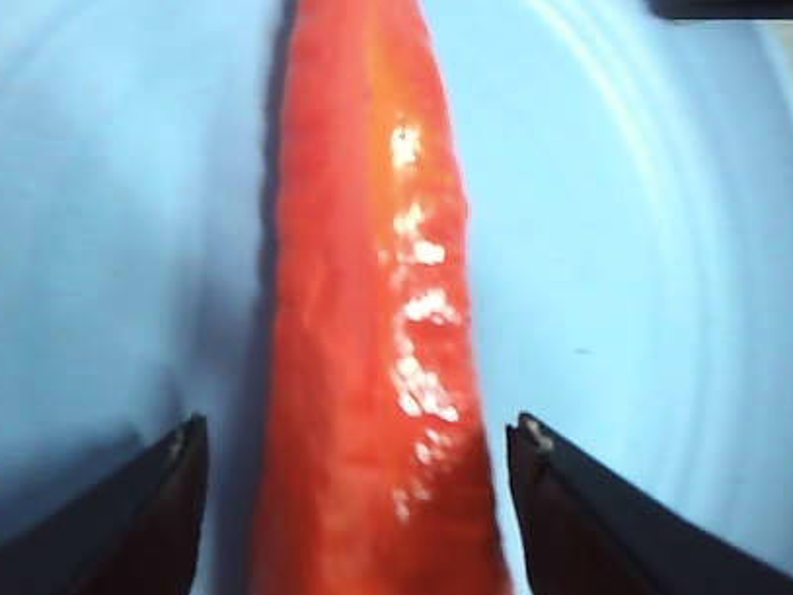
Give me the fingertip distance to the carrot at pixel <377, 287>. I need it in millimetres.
25 mm
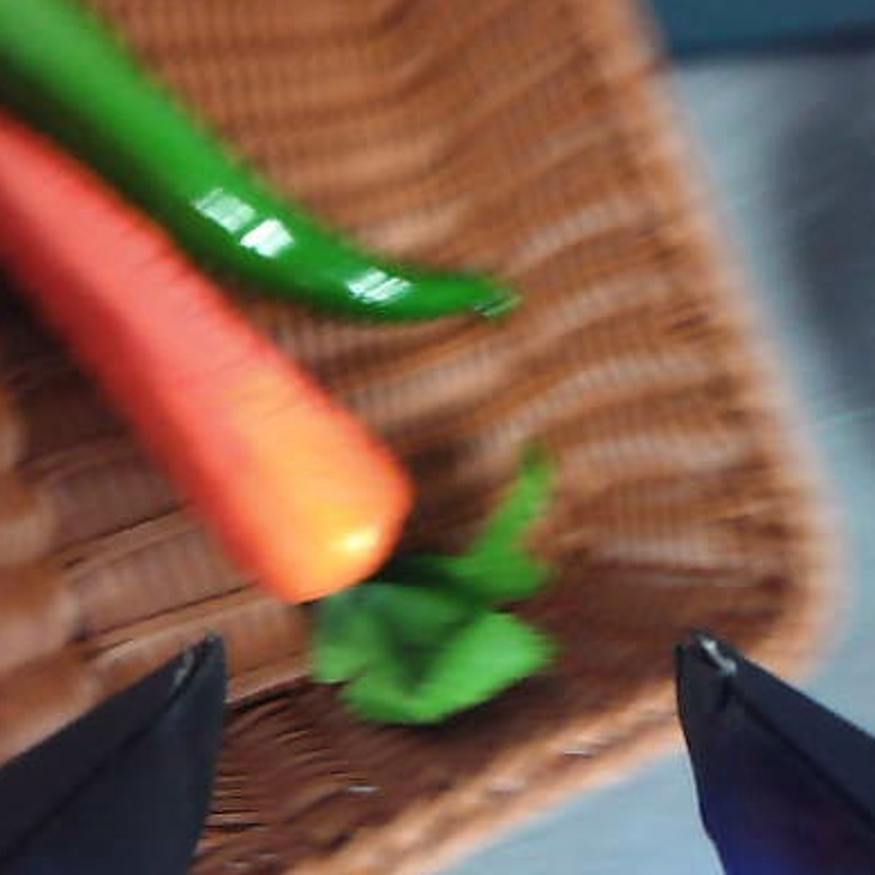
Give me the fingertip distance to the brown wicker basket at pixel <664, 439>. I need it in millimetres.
140 mm
